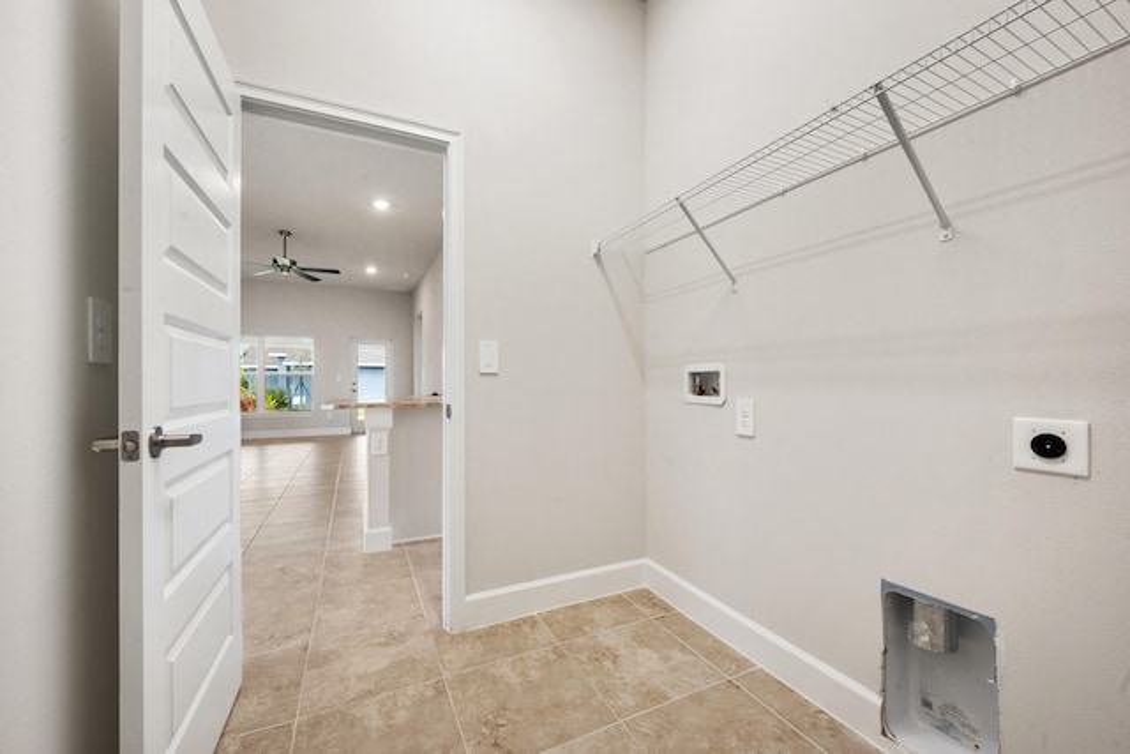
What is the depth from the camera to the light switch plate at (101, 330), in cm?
96.0
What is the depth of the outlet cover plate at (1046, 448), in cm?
89.9
